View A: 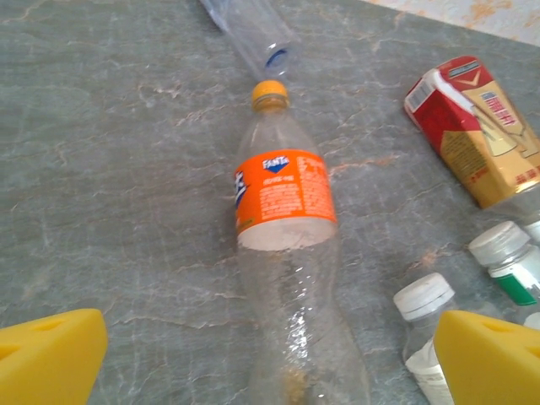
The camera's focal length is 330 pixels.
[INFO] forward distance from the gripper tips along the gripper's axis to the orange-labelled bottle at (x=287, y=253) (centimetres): 9.6
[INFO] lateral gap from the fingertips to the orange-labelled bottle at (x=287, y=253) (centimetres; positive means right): 1.0
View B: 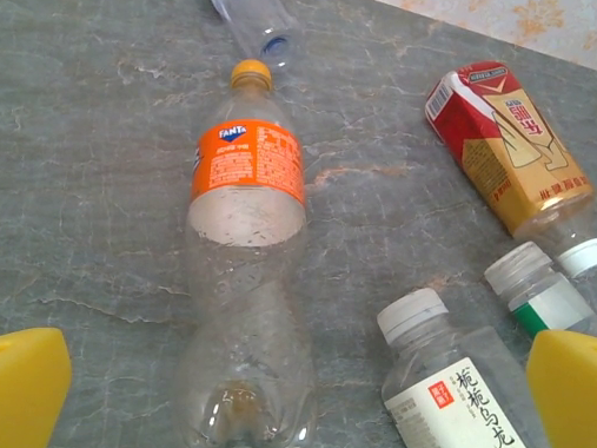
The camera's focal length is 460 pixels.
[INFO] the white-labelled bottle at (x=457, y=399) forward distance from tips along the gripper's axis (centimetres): 9.2
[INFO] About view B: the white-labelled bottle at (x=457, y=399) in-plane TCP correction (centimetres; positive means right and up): [8.0, -12.6]
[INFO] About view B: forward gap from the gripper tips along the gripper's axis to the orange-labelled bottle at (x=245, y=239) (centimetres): 13.2
